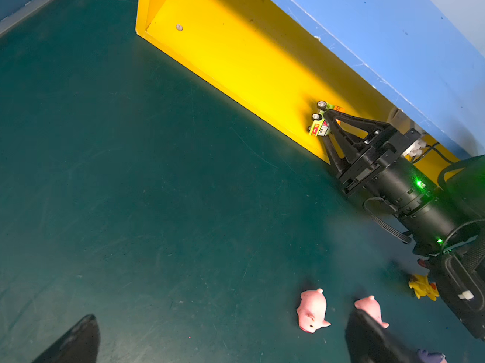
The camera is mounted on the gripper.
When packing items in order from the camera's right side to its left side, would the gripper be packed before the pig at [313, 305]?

no

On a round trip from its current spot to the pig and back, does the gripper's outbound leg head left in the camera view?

no

